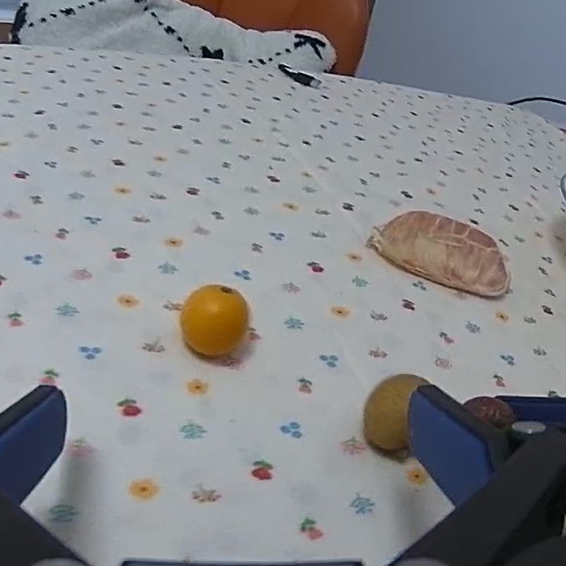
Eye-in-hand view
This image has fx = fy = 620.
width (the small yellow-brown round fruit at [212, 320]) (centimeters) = 2.4
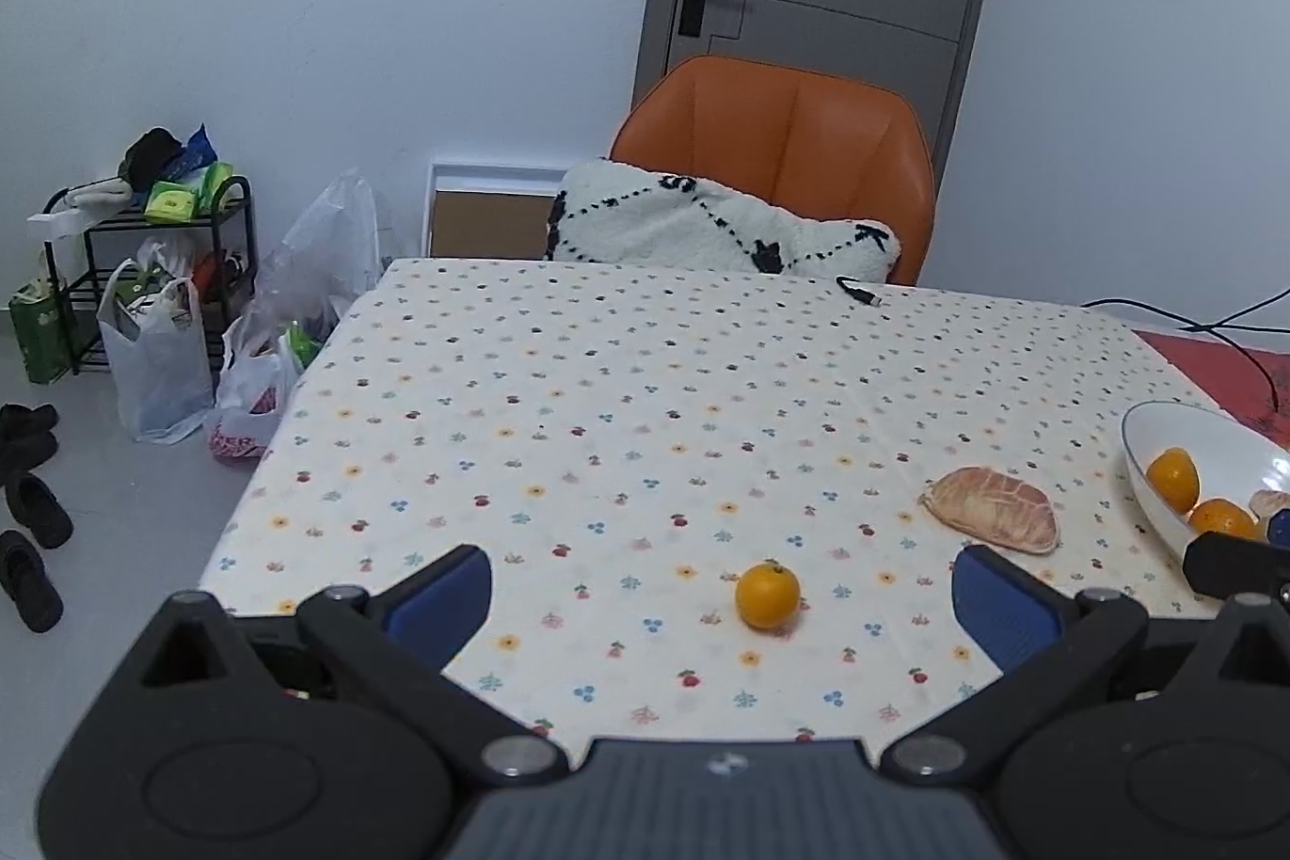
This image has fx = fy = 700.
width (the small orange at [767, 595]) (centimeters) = 2.6
